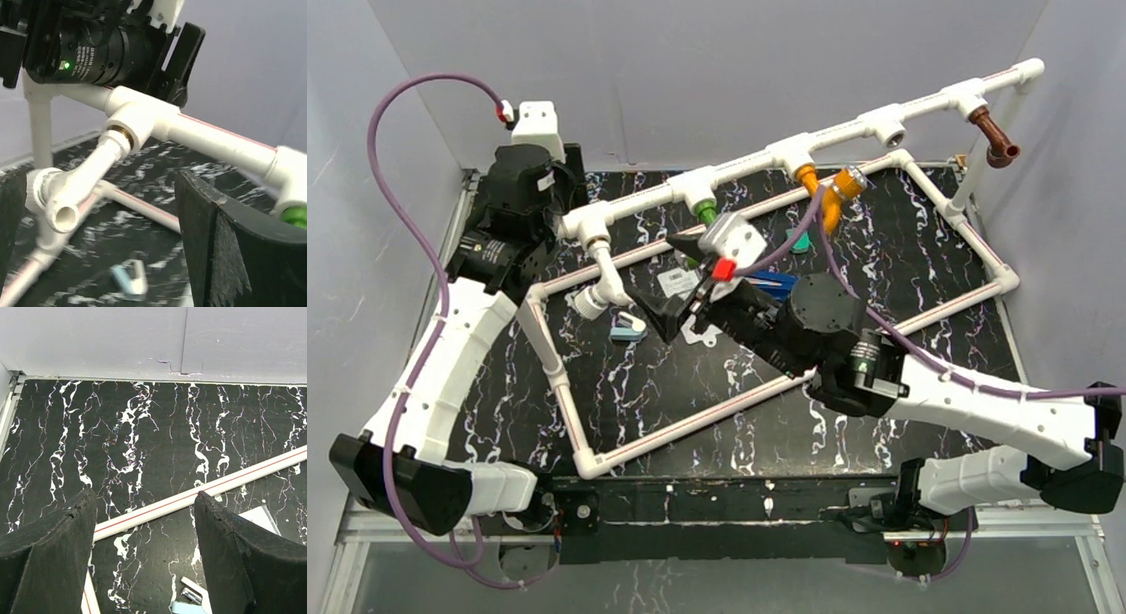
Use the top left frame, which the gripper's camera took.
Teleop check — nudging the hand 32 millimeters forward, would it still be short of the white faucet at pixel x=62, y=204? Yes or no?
No
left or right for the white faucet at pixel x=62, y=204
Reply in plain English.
For the white faucet at pixel x=62, y=204, it's left.
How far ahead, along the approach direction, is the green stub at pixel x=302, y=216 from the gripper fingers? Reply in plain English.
It's 6 millimeters.
